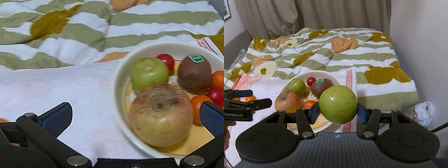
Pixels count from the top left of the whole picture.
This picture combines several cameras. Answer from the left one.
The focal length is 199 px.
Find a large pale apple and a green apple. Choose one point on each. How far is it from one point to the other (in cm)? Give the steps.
Large pale apple: at (160, 119), depth ≈ 19.2 cm
Green apple: at (149, 74), depth ≈ 24.8 cm
Gap across the image ≈ 4.2 cm
Depth gap = 24.8 - 19.2 = 5.6 cm
Straight-line distance = √(gap across the image² + depth gap²) = √(4.2² + 5.6²) = 7.0 cm
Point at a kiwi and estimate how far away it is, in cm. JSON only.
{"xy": [195, 75], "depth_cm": 27.1}
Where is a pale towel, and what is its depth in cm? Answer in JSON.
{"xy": [43, 86], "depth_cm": 27.6}
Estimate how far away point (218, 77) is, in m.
0.276
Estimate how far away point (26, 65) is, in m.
0.501
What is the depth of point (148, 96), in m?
0.212
